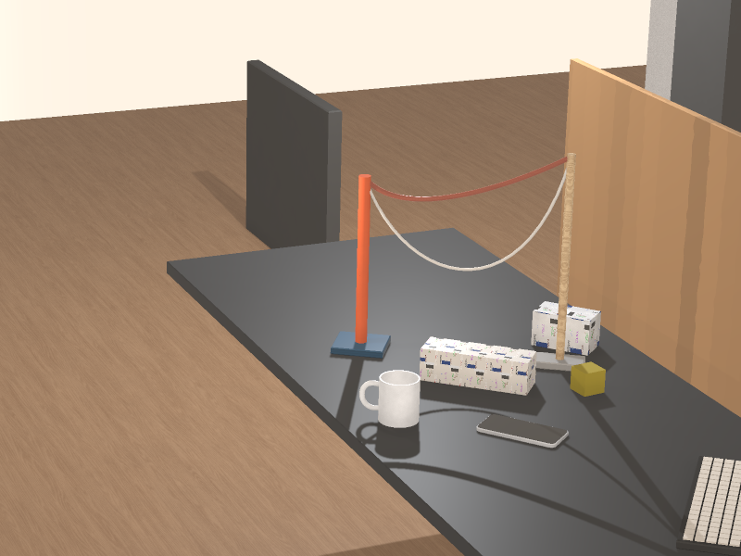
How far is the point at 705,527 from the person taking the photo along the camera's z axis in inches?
138.80

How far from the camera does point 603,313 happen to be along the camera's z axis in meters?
5.061

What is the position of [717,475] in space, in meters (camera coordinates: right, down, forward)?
(0.607, 0.346, 3.722)

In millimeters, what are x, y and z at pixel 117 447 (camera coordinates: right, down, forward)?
(-643, 429, 5394)

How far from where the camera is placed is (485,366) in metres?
4.098

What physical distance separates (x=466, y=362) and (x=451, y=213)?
322.4cm

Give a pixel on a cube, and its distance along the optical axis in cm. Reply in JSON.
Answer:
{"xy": [587, 379], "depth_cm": 408.3}

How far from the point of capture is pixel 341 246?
193.29 inches

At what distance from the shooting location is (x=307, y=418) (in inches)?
220.38

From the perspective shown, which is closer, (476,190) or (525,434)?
(525,434)

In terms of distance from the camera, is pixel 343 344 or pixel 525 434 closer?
pixel 525 434

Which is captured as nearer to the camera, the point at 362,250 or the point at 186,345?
the point at 362,250

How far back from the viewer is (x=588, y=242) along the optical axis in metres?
5.087

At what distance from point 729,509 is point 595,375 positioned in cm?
56.2

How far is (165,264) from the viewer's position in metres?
6.732

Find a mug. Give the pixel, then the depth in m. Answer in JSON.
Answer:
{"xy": [395, 398], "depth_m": 3.911}

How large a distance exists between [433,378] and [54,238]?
3053mm

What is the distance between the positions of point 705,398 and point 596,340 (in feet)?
1.026

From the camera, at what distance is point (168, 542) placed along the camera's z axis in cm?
489.6
